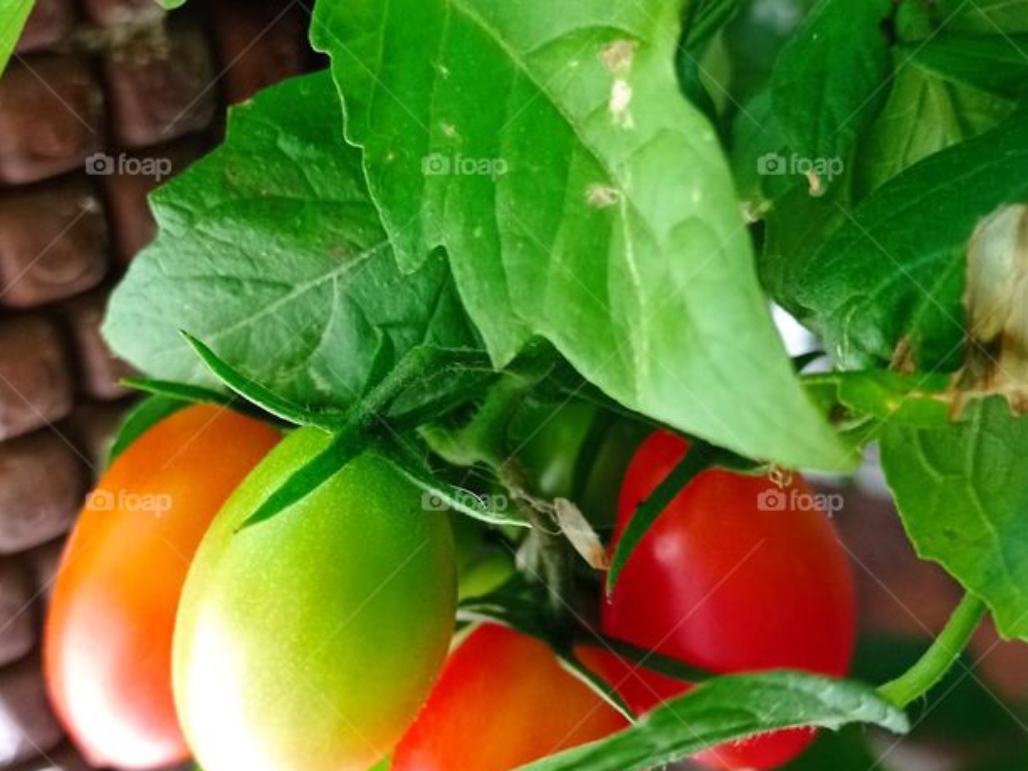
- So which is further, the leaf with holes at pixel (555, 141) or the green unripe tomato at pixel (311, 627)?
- I think the green unripe tomato.
